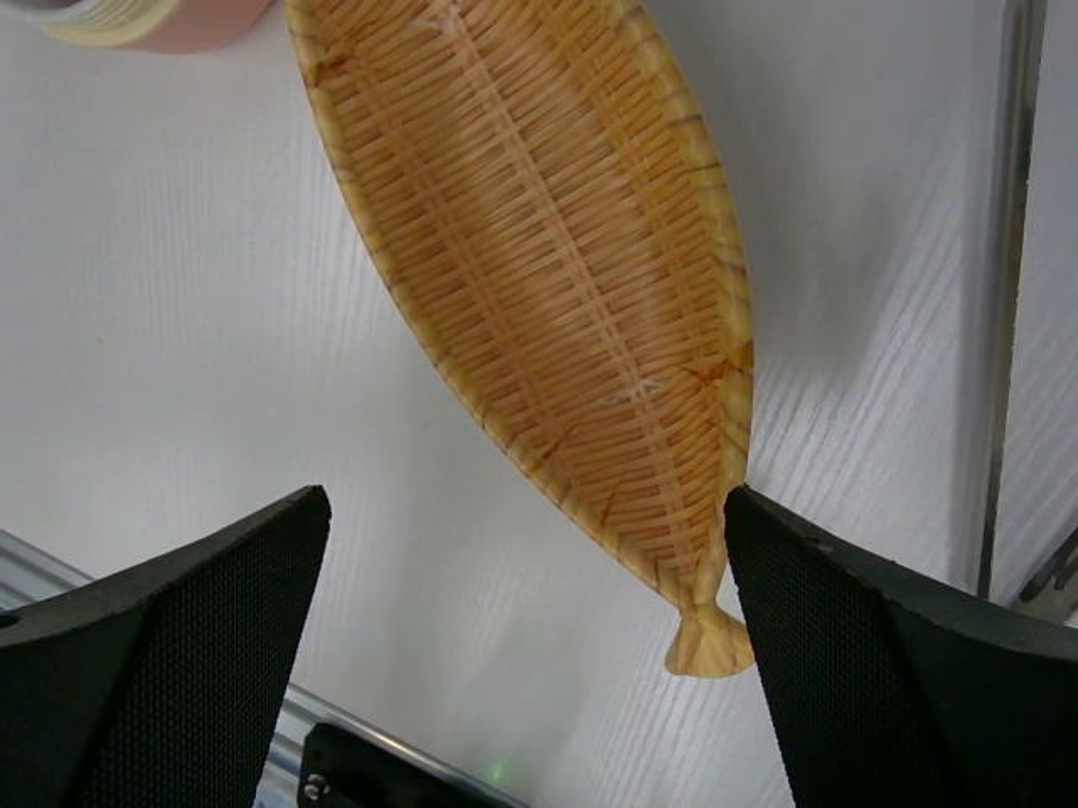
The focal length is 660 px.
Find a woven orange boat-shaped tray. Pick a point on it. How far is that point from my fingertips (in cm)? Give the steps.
Where the fingertips would meet: at (522, 499), depth ≈ 14.9 cm
Woven orange boat-shaped tray: at (539, 253), depth ≈ 21.5 cm
Ahead = object depth - fingertip depth = 21.5 - 14.9 = 6.6 cm
Right of the fingertips ≈ 0.4 cm
Down from the fingertips ≈ -7.1 cm
Total distance = sqrt(ahead^2 + right^2 + down^2) = sqrt(6.6^2 + 0.4^2 + (-7.1)^2) = 9.7 cm
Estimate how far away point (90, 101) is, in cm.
26.2
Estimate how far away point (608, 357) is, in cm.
21.9
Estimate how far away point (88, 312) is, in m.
0.305
